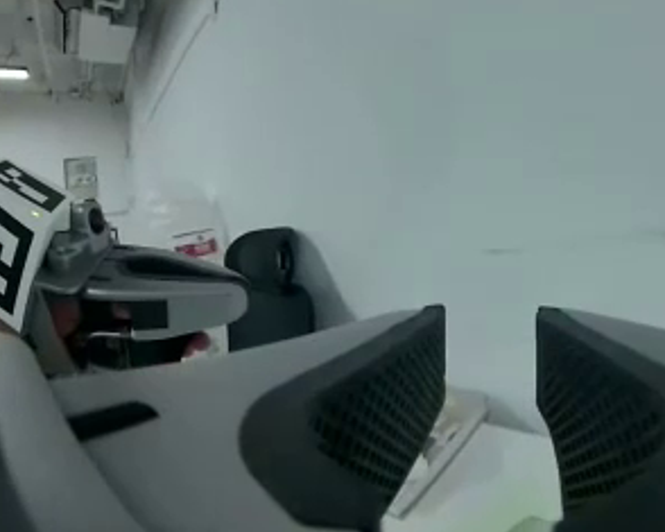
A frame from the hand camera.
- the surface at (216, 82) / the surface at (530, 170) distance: 1467 mm
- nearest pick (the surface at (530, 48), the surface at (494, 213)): the surface at (530, 48)
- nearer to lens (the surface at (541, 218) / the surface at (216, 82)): the surface at (541, 218)
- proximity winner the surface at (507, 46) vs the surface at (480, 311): the surface at (507, 46)
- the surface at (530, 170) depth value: 431 mm
